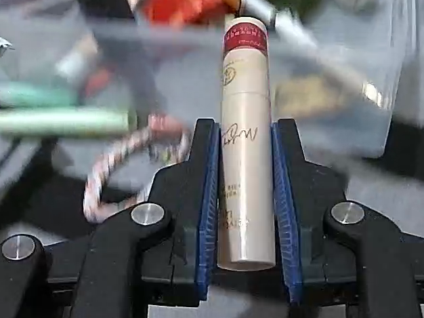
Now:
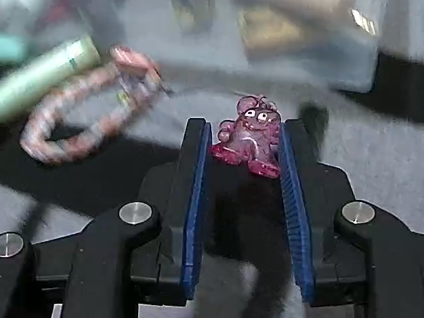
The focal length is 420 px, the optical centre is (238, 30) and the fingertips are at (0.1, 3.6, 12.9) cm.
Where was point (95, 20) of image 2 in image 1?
[133, 90]
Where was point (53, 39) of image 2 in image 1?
[94, 106]
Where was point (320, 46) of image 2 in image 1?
[341, 117]
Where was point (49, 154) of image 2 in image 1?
[102, 216]
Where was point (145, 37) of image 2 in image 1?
[178, 102]
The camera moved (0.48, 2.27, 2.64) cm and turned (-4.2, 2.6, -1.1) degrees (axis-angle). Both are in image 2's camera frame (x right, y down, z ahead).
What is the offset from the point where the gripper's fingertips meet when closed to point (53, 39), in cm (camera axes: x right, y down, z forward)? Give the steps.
Same point in image 1: (94, 106)
Lens distortion: too large to triangulate
Estimated depth ~ 21.8 cm
Right of the camera ~ -10.3 cm
Down from the camera ~ 0.5 cm
From the fingertips = (right, down, depth) - fingertips = (-10.3, 0.5, 21.8) - (0.1, 3.6, 12.9) = (-10.4, -3.1, 8.9) cm
Is that point where the fingertips would close? no
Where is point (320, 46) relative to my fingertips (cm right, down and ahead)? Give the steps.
Same point in image 1: (341, 117)
Lens distortion: too large to triangulate
Estimated depth ~ 16.5 cm
Right of the camera = (x - centre x) * depth / focal length = (320 - 238) * 16.5 / 420 = 3.2 cm
Down from the camera = (y - centre y) * depth / focal length = (46 - 30) * 16.5 / 420 = 0.6 cm
From the fingertips = (right, down, depth) - fingertips = (3.2, 0.6, 16.5) - (0.1, 3.6, 12.9) = (3.1, -3.0, 3.6) cm
Is that point where the fingertips would close? no
